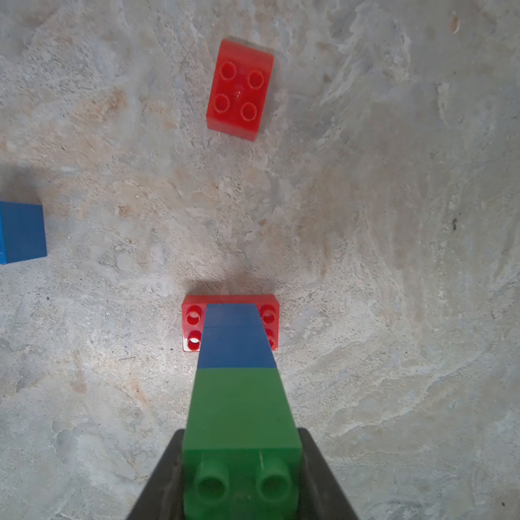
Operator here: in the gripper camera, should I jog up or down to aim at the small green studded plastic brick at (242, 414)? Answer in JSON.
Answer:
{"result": "up"}
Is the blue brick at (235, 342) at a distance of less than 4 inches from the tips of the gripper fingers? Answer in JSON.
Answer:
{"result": true}
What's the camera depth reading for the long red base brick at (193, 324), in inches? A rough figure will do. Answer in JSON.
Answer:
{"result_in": 7}
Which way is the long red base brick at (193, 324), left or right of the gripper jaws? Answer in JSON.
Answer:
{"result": "left"}
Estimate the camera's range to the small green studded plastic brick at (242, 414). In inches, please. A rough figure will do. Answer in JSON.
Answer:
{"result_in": 3}
